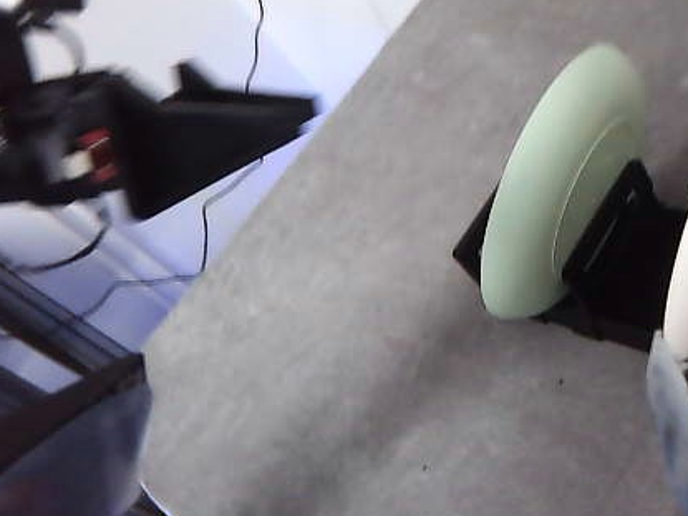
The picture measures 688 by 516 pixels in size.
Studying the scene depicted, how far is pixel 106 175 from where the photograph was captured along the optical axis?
33.6 cm

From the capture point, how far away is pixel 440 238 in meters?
0.718

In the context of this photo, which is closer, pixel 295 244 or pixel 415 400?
pixel 415 400

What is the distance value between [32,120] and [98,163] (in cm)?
3.2

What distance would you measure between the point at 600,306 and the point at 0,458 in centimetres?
51.6

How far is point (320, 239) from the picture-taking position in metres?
0.848

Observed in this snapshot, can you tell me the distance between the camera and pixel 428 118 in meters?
0.865

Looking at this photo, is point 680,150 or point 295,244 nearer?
point 680,150

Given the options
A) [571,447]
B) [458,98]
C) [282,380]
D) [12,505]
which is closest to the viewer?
[12,505]

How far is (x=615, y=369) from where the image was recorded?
1.670 ft

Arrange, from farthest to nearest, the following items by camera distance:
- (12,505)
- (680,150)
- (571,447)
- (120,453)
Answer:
(680,150) → (571,447) → (120,453) → (12,505)

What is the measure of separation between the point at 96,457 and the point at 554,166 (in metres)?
0.397

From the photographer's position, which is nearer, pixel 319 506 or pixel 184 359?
pixel 319 506

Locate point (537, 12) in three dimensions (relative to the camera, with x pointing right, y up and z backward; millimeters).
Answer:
(228, 290, -858)

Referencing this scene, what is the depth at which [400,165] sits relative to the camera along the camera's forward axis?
84.0 cm

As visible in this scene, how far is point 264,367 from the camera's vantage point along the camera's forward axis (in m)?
0.767

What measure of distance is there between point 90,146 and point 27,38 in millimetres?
55

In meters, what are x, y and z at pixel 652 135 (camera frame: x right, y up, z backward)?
(0.265, 0.105, -0.621)

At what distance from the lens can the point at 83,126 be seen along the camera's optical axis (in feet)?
1.072

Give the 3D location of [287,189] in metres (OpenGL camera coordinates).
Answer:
(-0.073, 0.088, -0.971)

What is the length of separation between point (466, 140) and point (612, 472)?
418 millimetres

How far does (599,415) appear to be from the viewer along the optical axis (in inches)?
19.54

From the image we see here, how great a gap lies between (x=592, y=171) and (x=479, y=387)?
192 millimetres
